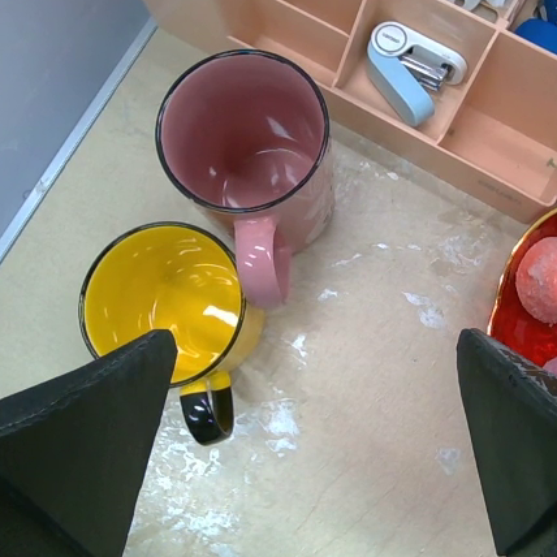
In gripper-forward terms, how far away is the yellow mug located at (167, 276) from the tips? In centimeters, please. about 13.4 cm
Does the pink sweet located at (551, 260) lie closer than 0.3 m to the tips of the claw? yes
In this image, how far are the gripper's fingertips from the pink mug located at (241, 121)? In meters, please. about 0.199 m
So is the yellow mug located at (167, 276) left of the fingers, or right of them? left
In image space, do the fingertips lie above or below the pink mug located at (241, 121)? below
